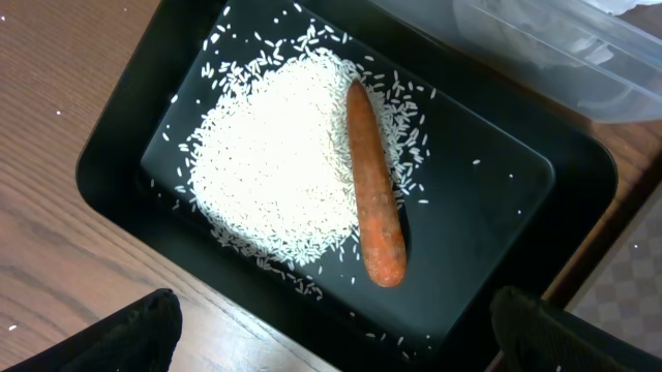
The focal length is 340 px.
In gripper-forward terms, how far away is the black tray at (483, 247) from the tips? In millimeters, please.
112 millimeters
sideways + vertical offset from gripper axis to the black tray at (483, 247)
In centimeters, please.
10.0 centimeters to the right and 6.2 centimeters down
